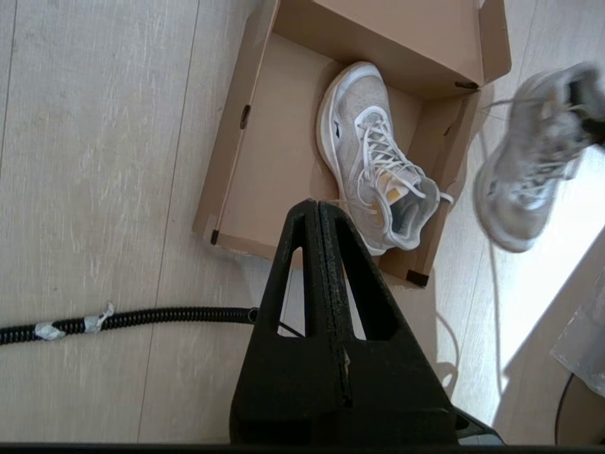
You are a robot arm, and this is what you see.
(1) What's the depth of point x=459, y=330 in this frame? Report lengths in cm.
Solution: 83.4
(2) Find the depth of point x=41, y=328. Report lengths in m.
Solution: 0.498
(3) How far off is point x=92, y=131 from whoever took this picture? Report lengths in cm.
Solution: 51.2
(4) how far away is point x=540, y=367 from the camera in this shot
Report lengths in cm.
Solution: 96.0
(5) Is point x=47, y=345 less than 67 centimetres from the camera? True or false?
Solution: True.
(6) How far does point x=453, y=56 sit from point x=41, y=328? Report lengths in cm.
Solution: 66.2
